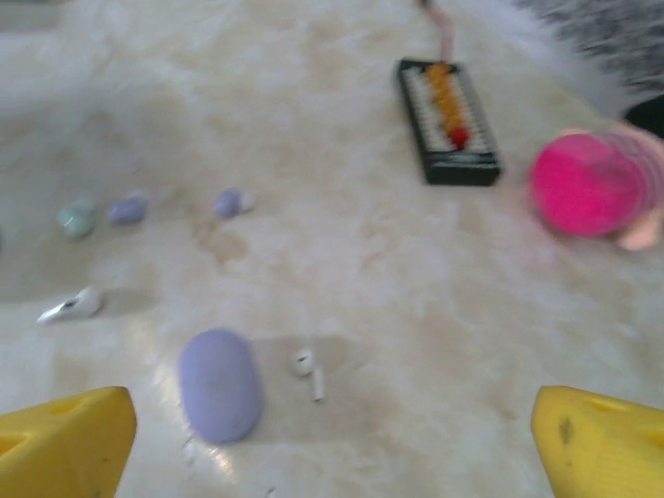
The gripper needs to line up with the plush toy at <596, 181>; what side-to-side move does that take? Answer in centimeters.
right by 19.6
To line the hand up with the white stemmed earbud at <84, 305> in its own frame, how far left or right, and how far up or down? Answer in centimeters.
left by 14.4 / down by 5.7
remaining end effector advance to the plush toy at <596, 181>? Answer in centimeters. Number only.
22.4
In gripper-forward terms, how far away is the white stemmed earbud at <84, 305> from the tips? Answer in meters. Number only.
0.131
